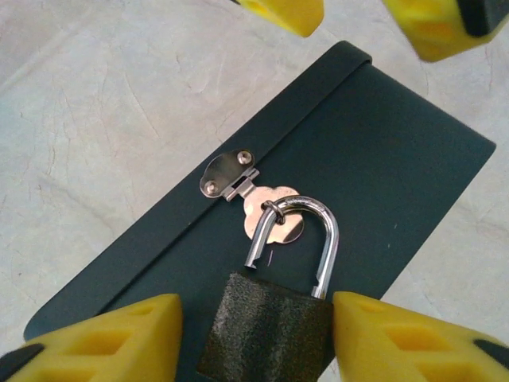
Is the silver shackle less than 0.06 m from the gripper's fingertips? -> yes
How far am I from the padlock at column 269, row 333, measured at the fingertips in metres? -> 0.012 m
